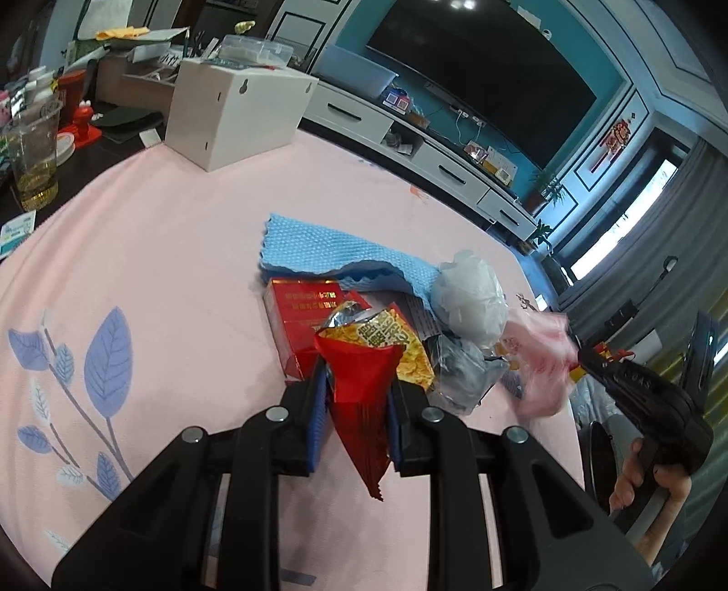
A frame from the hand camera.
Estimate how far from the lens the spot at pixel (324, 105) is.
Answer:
roughly 144.5 cm
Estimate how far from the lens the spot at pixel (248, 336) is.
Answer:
roughly 17.5 cm
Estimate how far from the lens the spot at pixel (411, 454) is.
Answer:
roughly 6.4 cm
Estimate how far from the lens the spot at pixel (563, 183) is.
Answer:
roughly 182.1 cm
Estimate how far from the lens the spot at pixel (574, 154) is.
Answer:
roughly 160.5 cm
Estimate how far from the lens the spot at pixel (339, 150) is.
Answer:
roughly 45.8 cm
